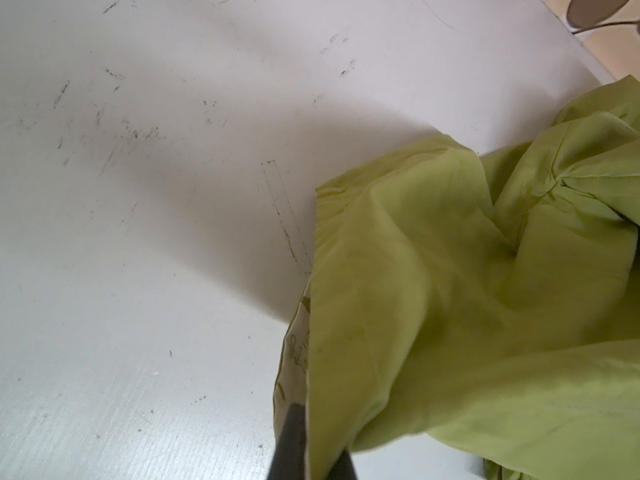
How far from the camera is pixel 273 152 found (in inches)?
10.07

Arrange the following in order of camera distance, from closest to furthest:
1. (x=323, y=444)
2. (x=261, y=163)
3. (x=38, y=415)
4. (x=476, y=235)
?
1. (x=323, y=444)
2. (x=38, y=415)
3. (x=261, y=163)
4. (x=476, y=235)

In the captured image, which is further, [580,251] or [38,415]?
[580,251]

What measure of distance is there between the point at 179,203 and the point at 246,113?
8.4 centimetres

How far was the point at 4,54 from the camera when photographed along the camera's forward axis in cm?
19.5

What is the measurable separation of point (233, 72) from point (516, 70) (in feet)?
1.17

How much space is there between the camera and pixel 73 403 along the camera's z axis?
186mm

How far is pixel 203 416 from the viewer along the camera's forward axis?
0.21 meters

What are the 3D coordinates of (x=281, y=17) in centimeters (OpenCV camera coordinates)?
(-3.4, -18.0, 27.8)

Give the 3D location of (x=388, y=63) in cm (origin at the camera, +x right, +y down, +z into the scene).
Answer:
(6.7, -16.4, 32.1)

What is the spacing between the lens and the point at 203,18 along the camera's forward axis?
250 mm

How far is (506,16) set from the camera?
0.41 m

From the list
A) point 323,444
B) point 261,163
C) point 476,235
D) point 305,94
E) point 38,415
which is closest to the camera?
point 323,444

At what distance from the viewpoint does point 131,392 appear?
0.20 metres

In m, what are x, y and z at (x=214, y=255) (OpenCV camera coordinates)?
(-0.076, 0.010, 0.228)

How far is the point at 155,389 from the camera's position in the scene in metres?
0.20

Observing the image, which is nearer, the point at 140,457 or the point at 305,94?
the point at 140,457

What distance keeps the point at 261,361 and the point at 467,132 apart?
306 millimetres

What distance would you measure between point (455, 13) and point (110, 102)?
0.37m

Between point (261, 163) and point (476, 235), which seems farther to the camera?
point (476, 235)

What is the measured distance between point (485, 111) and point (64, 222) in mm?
411

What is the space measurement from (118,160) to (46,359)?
120 mm

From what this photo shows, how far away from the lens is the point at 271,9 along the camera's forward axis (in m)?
0.28
